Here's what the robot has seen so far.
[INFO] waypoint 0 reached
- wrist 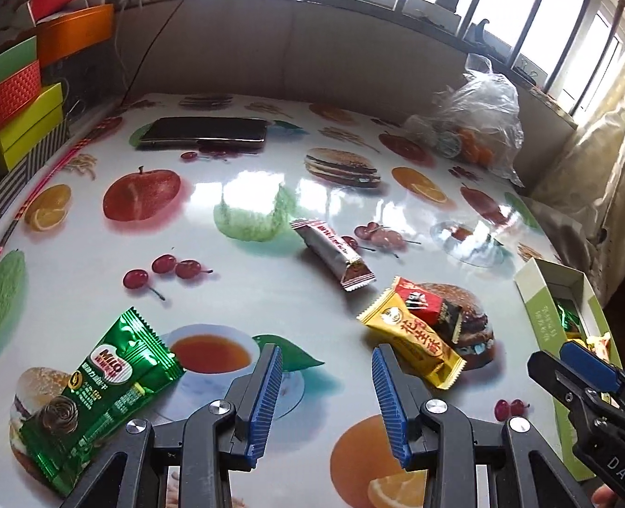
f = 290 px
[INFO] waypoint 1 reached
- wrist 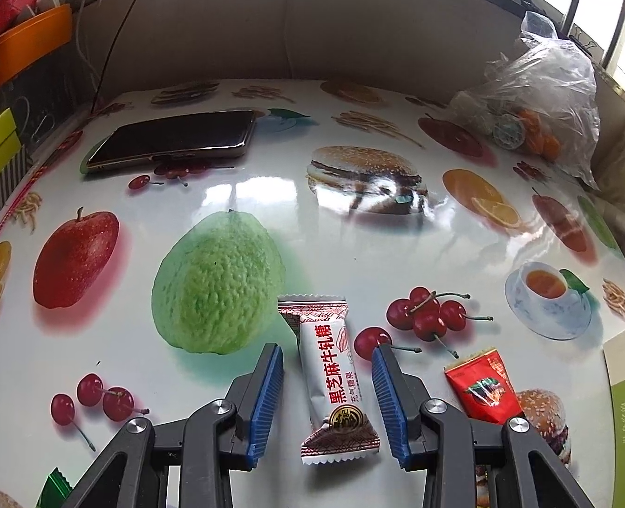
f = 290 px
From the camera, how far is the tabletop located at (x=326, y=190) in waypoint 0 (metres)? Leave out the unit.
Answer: 0.291
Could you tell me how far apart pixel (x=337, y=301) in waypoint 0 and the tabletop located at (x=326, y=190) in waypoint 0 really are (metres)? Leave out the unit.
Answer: 0.132
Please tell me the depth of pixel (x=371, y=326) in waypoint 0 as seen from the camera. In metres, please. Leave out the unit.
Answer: 0.184
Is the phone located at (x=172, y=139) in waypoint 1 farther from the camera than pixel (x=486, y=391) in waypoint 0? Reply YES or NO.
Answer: YES
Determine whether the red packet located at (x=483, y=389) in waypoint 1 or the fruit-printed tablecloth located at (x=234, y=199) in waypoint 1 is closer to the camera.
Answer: red packet
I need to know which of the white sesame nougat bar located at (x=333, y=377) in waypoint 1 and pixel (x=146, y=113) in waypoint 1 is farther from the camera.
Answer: pixel (x=146, y=113) in waypoint 1
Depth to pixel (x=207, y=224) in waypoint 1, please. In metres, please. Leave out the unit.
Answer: 0.170
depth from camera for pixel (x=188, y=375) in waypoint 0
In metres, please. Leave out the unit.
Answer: 0.147
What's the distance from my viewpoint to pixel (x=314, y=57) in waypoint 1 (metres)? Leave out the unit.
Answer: 0.341
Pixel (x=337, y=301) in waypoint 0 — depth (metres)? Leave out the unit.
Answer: 0.204
